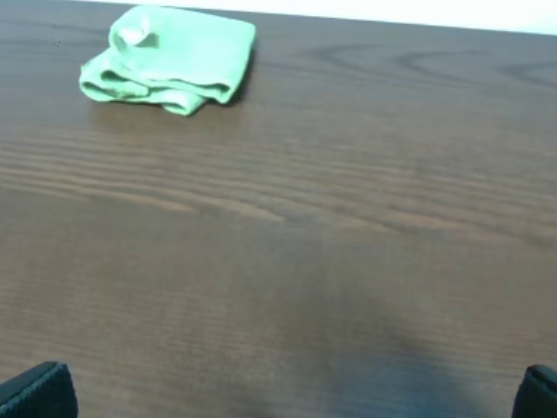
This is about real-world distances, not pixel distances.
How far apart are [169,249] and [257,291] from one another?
0.064 m

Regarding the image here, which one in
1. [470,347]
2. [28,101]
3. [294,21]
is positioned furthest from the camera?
[294,21]

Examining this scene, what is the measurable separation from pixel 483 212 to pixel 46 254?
29.1cm

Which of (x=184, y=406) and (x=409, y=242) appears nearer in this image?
(x=184, y=406)

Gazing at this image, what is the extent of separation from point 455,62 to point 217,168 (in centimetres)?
29.1

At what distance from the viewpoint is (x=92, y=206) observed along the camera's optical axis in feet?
1.091

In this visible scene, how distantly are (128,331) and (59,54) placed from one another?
0.356 meters

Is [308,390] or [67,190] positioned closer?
[308,390]

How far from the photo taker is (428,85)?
1.518ft

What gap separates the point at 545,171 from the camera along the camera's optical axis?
0.368 metres

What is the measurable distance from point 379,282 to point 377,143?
14.4 centimetres

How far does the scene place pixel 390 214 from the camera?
331 mm

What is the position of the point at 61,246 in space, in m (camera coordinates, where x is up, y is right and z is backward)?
(-0.024, -0.137, -0.306)

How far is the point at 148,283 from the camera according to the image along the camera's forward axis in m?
0.285

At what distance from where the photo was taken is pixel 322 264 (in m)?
0.298

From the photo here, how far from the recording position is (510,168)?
14.60 inches

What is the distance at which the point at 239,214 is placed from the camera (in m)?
0.329

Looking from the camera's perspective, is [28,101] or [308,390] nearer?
[308,390]

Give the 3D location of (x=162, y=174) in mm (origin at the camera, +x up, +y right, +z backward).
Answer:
(26, -86, -359)

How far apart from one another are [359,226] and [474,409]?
0.133m

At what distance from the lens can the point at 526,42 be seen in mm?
541

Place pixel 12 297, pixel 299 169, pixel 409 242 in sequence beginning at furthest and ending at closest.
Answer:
1. pixel 299 169
2. pixel 409 242
3. pixel 12 297

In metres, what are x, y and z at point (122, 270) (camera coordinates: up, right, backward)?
(-0.037, -0.094, -0.292)
